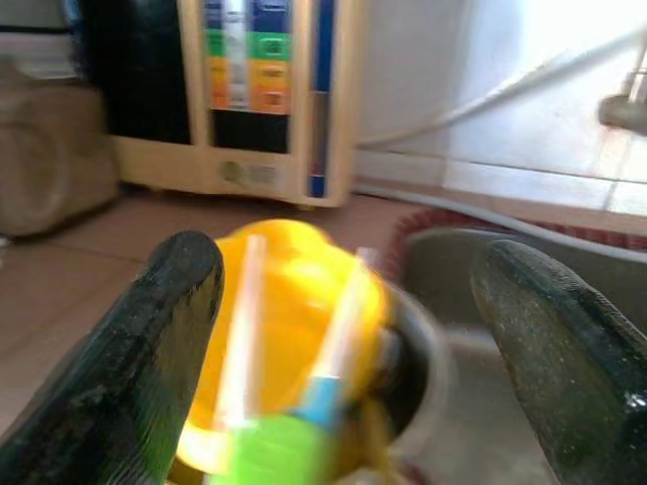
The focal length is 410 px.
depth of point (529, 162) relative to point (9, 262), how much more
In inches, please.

6.9

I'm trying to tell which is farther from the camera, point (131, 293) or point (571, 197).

point (571, 197)

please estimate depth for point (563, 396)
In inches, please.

2.8

